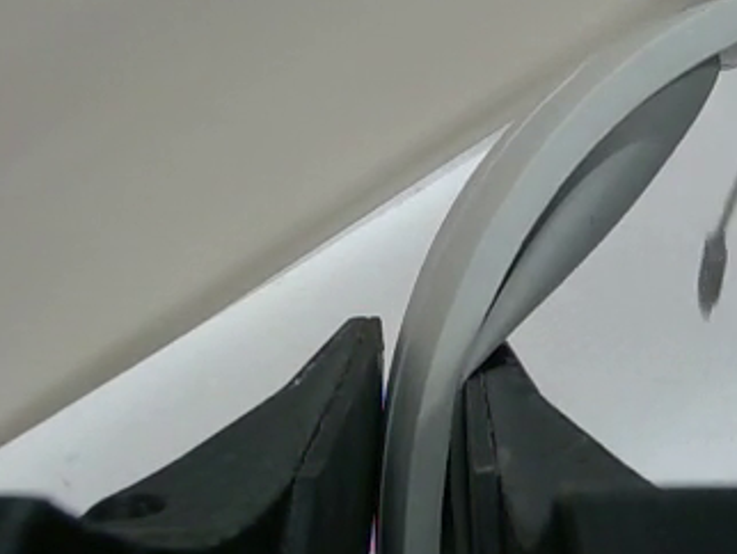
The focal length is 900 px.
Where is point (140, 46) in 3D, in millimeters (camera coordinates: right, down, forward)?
(-148, -151, 601)

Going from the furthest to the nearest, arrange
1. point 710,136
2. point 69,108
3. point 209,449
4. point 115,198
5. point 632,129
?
point 710,136 > point 115,198 > point 69,108 > point 632,129 > point 209,449

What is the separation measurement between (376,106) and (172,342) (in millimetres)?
260

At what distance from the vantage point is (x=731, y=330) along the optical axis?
2.200ft

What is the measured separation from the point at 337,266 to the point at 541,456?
2.297 ft

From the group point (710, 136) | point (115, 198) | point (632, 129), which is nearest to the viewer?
point (632, 129)

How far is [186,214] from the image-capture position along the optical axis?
0.711 meters

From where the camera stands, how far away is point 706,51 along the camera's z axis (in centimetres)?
13.0

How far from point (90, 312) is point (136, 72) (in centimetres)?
20.3

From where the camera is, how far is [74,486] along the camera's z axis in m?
0.704

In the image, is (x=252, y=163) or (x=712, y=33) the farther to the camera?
(x=252, y=163)

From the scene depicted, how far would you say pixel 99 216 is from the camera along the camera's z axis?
66.7 centimetres

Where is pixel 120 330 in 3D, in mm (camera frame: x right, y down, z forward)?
(-197, 42, 747)

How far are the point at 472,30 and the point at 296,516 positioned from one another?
0.734m

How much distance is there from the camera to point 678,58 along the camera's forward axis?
0.422 feet

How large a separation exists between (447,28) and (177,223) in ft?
0.895

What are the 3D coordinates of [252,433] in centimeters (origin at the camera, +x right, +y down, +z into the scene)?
(-1.2, 1.6, 9.7)

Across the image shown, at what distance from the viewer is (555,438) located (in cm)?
9.2

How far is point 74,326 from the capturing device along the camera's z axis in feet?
2.348

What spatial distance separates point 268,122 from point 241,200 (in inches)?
2.80

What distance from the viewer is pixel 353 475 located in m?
0.101

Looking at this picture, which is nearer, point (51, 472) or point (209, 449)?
point (209, 449)

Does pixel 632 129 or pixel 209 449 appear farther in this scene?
pixel 632 129
